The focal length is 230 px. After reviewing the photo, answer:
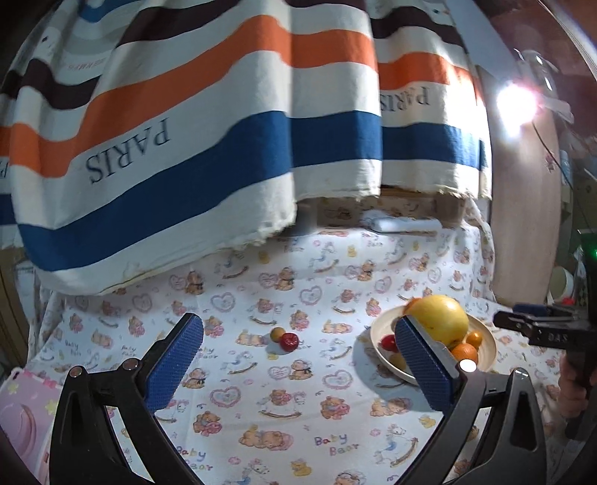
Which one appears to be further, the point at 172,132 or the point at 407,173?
the point at 407,173

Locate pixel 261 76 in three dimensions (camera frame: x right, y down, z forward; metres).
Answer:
(-0.034, -0.167, 0.174)

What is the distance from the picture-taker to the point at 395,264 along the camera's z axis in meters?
0.371

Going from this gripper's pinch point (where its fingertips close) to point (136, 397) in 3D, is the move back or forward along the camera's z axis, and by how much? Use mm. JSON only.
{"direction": "back", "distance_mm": 86}

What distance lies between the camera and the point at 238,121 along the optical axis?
0.186 meters

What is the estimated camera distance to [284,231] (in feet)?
1.085

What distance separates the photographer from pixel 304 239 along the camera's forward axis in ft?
1.071

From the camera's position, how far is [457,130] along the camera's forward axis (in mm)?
270

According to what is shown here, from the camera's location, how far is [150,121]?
20.3cm

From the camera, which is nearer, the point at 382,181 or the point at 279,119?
the point at 279,119

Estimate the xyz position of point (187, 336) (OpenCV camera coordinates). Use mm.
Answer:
(-49, 39, 89)

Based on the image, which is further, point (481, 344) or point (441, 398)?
point (481, 344)

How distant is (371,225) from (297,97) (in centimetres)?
23.1

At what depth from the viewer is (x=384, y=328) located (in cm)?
31.5

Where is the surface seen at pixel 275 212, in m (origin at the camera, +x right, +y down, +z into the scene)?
(-0.020, -0.033, 0.205)

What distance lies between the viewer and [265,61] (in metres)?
0.172

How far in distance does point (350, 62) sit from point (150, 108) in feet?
0.857

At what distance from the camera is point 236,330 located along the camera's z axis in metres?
0.320

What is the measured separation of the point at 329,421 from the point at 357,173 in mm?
277

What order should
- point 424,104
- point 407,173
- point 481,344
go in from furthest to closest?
point 407,173 > point 424,104 > point 481,344

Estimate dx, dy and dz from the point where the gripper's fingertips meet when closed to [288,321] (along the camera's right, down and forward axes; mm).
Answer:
(-13, 76, 209)

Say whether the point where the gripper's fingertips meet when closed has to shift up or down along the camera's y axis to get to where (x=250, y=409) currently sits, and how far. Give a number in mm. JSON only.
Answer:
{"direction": "down", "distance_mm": 133}

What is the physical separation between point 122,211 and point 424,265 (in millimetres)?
493

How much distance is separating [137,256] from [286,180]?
0.188 m

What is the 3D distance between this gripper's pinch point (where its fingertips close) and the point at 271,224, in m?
0.096

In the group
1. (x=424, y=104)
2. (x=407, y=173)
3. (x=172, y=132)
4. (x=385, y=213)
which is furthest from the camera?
(x=385, y=213)

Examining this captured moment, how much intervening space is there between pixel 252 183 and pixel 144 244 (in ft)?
0.482
